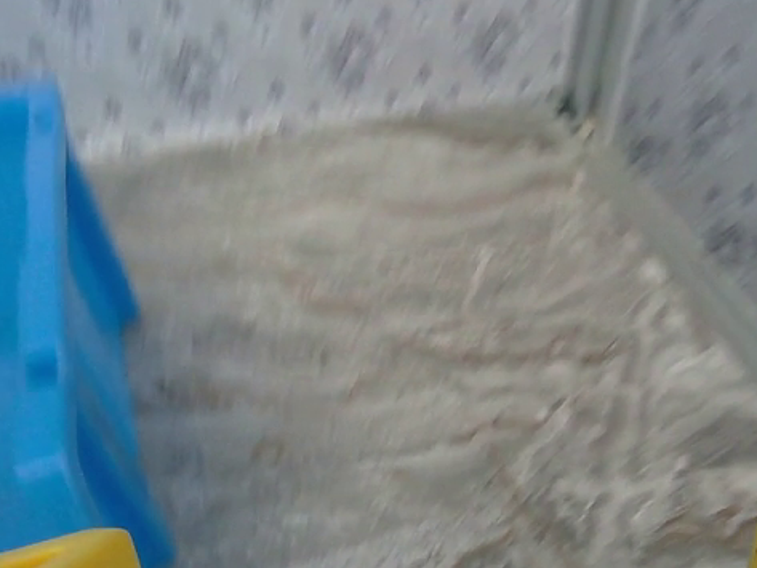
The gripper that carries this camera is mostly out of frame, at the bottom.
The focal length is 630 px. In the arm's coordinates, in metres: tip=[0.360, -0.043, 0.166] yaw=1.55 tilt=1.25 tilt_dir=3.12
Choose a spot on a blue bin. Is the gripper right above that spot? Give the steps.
Blue bin: at (31, 458)
Going straight down, the gripper lands: below the image
Offset right in the image: about -0.094 m
Offset up in the image: about 0.037 m
Image right, in the arm's axes = (cos(yaw), sin(yaw)) = (cos(1.55), sin(1.55)) = (0.021, 1.000)
Image up, in the arm's axes = (-sin(yaw), cos(yaw)) = (-1.000, 0.021)
Move = offset right * image right + offset up * image up = -0.094 * (0.021, 1.000) + 0.037 * (-1.000, 0.021) = (-0.039, -0.093) m
Target = tip + move = (0.360, -0.043) + (-0.039, -0.093) = (0.321, -0.136) m
Length of the move = sqrt((-0.039)^2 + (-0.093)^2) = 0.101 m
Lined up (within 0.02 m)? 0.101 >= 0.02, so no
